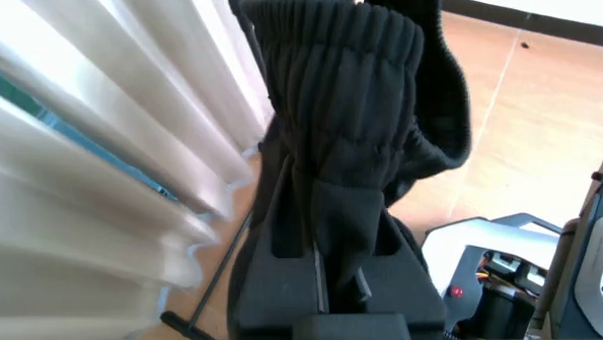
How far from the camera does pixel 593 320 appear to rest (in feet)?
1.07

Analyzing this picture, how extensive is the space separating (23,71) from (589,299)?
31.80 inches

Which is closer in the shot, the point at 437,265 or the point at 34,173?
the point at 34,173

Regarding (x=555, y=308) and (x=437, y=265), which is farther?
(x=437, y=265)

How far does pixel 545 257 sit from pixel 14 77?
122.8 cm

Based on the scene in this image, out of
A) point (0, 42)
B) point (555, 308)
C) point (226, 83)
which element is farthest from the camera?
point (226, 83)

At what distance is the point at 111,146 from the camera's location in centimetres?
75.3

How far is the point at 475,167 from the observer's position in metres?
1.29

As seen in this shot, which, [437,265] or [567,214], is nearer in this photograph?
[437,265]

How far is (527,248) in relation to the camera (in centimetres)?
91.1

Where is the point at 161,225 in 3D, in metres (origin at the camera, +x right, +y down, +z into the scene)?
(-0.455, 0.182, 1.069)

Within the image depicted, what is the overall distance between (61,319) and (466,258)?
1.08 meters

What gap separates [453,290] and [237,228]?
0.81 m

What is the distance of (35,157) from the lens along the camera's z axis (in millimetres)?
594

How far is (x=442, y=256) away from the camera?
93.8 cm

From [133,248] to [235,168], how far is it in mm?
478

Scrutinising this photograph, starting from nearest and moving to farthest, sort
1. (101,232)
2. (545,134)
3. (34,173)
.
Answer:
1. (34,173)
2. (101,232)
3. (545,134)

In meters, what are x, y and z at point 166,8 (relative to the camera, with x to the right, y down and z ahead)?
(-0.307, -0.368, 0.751)

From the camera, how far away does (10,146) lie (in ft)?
1.80

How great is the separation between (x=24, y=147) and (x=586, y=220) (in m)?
0.83

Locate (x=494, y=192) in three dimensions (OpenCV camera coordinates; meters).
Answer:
(0.713, 0.083, 1.236)

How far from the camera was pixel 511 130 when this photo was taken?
132.0 centimetres

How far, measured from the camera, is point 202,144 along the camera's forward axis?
3.558 feet
